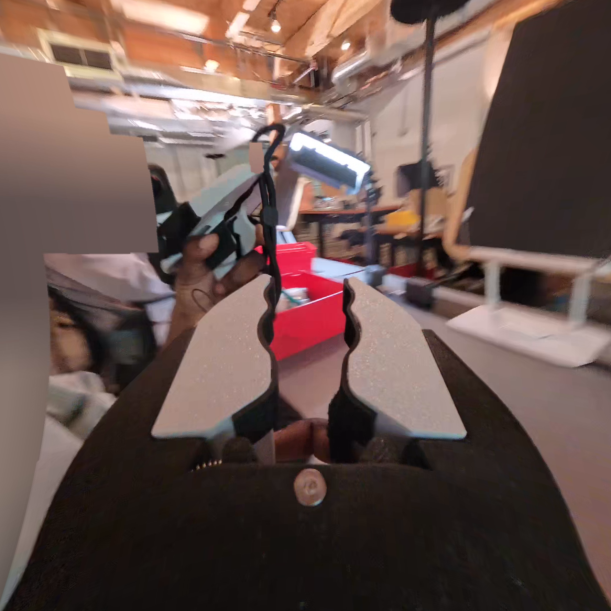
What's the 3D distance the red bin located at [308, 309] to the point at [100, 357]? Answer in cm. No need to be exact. About 88 cm.
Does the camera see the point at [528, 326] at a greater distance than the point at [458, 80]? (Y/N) N.
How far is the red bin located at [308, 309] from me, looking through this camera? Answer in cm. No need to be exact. About 52 cm.
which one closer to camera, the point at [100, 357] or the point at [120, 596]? The point at [120, 596].
